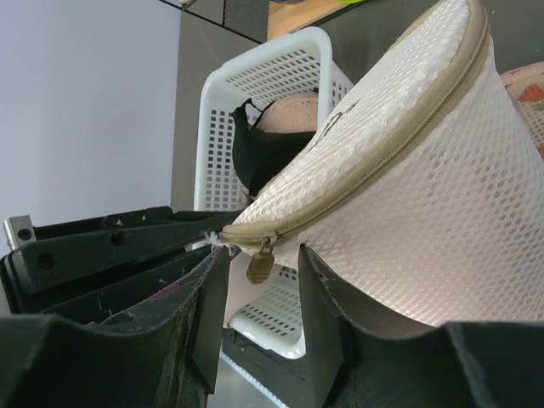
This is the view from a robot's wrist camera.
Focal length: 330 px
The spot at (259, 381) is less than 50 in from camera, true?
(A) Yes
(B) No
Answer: (A) Yes
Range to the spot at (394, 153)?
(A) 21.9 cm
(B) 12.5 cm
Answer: (B) 12.5 cm
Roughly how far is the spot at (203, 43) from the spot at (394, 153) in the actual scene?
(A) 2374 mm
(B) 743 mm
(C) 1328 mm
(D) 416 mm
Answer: (B) 743 mm
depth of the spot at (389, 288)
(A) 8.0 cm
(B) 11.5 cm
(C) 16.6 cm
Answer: (C) 16.6 cm
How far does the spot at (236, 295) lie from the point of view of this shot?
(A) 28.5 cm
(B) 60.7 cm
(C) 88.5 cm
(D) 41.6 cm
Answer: (D) 41.6 cm
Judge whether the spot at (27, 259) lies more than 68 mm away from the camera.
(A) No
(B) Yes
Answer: (B) Yes
